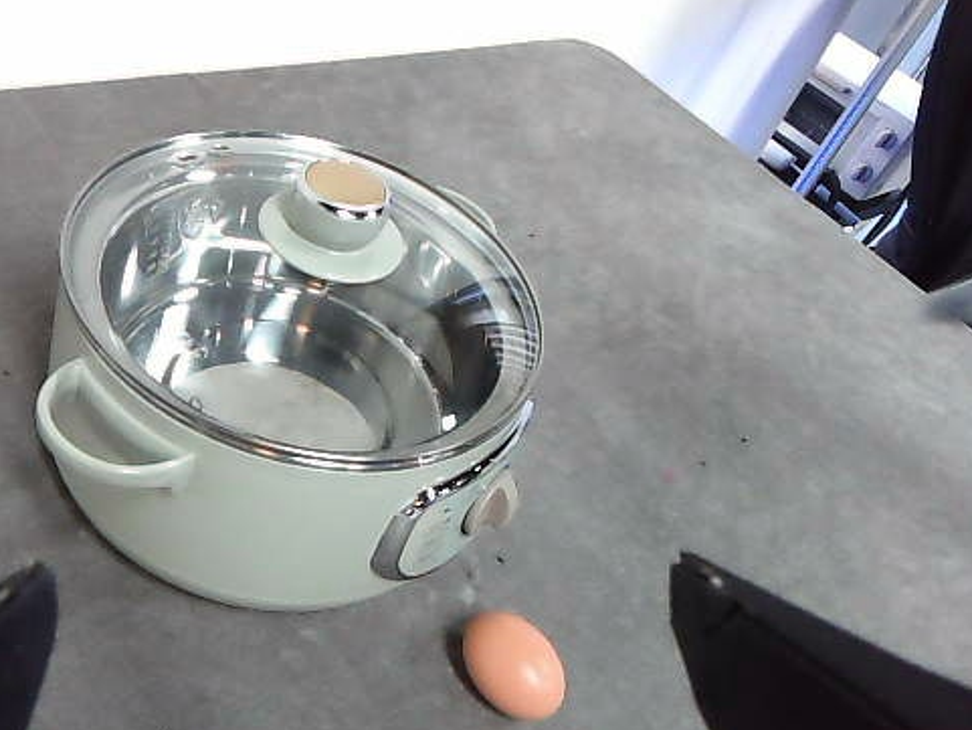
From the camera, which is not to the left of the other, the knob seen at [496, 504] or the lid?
the knob

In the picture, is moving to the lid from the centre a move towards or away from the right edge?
away from

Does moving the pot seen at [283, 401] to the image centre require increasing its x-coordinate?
yes

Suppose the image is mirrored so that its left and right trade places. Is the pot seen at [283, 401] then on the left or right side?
right

